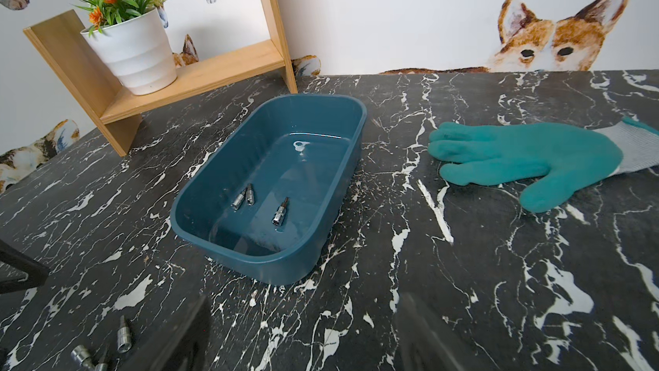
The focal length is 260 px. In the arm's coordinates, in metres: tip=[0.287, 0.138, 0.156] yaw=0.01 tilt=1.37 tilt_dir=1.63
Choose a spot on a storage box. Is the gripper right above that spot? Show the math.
Storage box: pixel (265, 264)
Spot straight below the gripper: below the image
Gap right in the image ≈ -0.049 m
Gap up in the image ≈ 0.068 m
Image right, in the arm's axes = (cos(yaw), sin(yaw)) = (cos(0.01), sin(0.01)) = (1.000, 0.010)
Image up, in the arm's axes = (-sin(yaw), cos(yaw)) = (-0.010, 1.000)
Move = gap right · image right + gap up · image up = -0.049 · (1.000, 0.010) + 0.068 · (-0.010, 1.000) = (-0.050, 0.068) m
Goal = tip + move = (0.287, 0.138) + (-0.050, 0.068) = (0.237, 0.206) m
Length of the move = √((-0.050)² + 0.068²) = 0.084 m
Lined up (within 0.02 m)? 0.084 ≥ 0.02, so no
